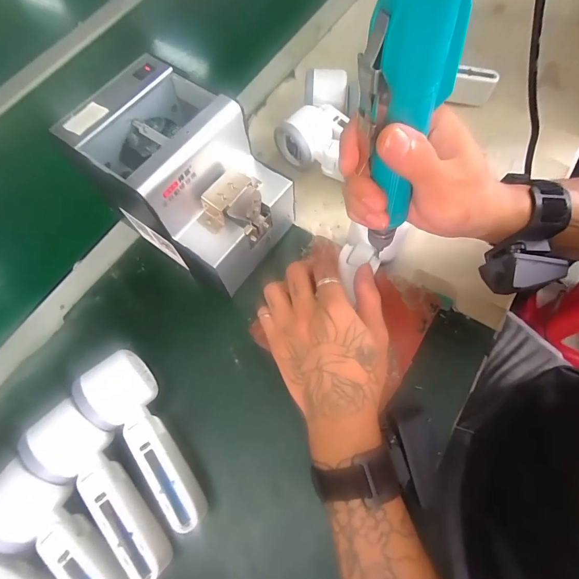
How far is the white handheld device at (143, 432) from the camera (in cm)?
31.9
